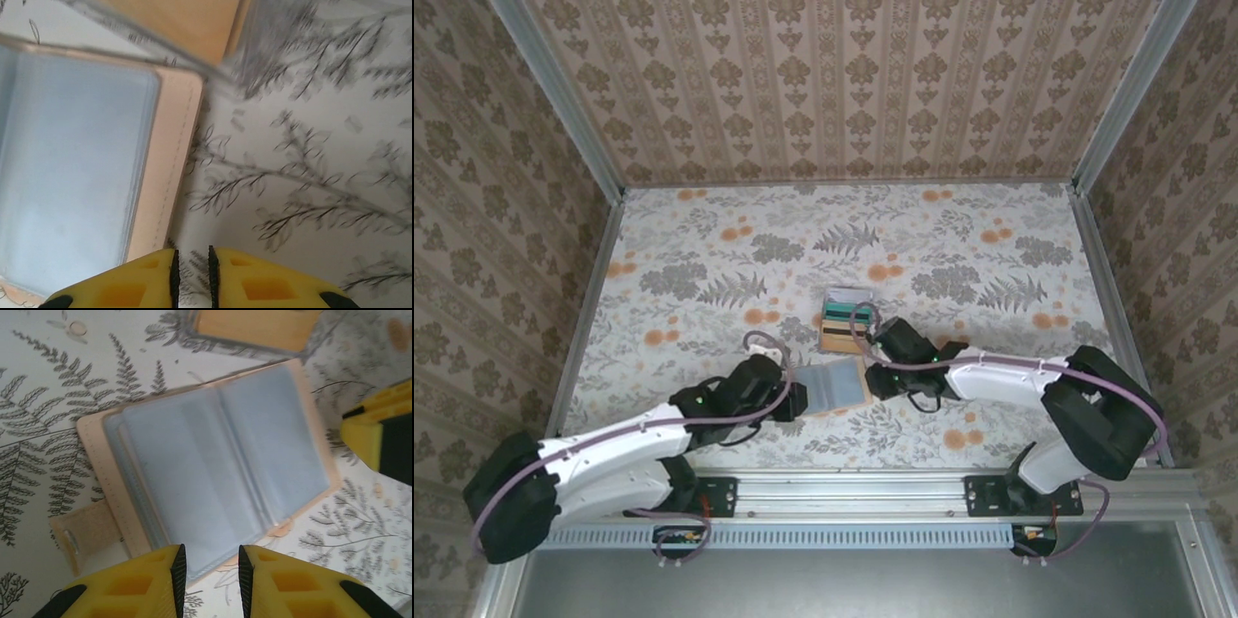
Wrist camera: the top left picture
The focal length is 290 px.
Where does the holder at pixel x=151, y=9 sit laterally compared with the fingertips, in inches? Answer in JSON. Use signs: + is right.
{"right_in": -0.5}
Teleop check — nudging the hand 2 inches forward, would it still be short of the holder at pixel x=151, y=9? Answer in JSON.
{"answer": false}
